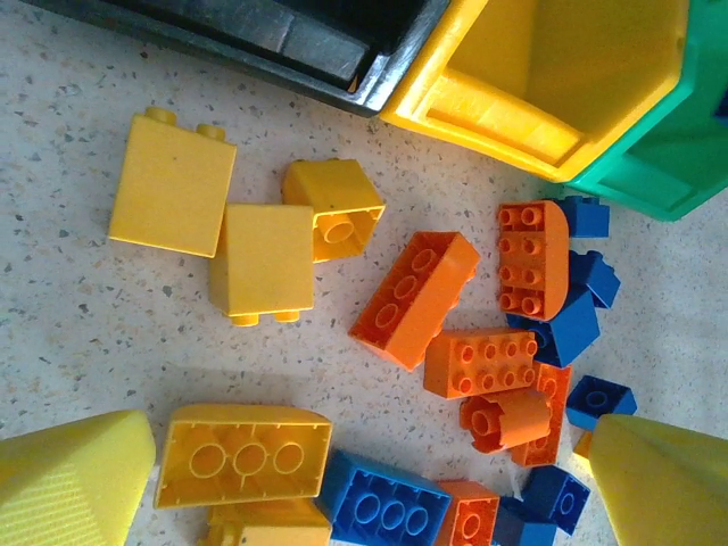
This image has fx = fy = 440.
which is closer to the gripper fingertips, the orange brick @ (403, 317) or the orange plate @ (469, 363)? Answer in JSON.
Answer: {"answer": "orange brick"}
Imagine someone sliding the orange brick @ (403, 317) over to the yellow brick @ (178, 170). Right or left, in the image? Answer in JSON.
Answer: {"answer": "left"}
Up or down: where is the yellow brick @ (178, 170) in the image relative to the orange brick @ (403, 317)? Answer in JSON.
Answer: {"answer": "up"}
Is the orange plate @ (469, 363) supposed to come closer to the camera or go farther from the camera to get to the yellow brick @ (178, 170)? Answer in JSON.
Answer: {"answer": "closer"}
